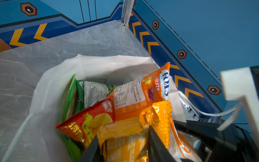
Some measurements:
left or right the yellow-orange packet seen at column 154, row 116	Right
